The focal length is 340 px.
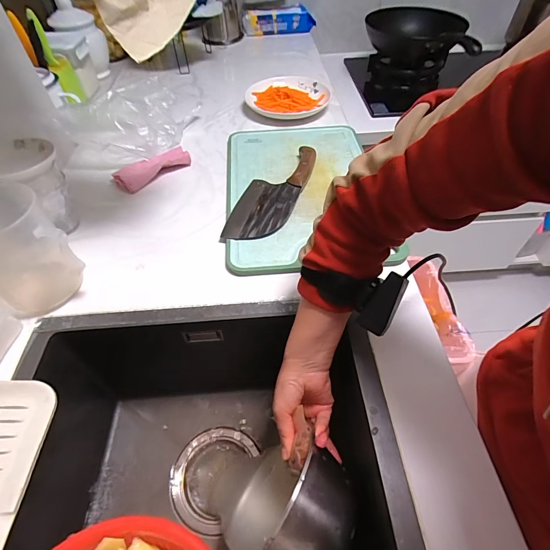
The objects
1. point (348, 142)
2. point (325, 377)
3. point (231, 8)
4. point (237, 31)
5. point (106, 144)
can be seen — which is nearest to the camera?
point (325, 377)

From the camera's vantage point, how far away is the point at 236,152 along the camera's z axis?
72.9cm

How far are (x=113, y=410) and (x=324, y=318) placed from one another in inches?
16.46

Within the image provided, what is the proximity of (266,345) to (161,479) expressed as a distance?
261 mm

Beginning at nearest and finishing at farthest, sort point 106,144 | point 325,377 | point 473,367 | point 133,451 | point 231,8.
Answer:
point 325,377 → point 473,367 → point 133,451 → point 106,144 → point 231,8

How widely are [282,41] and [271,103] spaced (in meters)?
0.968

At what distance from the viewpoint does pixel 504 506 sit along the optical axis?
1.035ft

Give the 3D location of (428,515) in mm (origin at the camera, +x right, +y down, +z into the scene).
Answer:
(141, 220, 310)

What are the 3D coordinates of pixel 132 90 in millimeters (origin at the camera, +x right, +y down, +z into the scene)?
(-276, -357, 657)

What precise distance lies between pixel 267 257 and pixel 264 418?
0.910 feet

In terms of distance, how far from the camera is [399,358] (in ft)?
1.289

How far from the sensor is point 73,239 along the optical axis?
54.7cm

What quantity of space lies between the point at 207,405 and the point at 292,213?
362 millimetres

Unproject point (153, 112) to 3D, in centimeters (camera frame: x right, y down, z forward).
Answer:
(-24.2, -32.4, 67.6)

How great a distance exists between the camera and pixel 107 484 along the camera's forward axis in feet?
1.666

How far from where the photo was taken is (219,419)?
0.579 m

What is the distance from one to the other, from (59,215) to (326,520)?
54.5cm

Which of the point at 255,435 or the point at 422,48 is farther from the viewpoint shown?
the point at 422,48

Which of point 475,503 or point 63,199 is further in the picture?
point 63,199

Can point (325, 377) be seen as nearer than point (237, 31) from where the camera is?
Yes

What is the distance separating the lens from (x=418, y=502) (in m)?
0.317

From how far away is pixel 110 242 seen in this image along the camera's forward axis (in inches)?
21.52

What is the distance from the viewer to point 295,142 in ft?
2.419
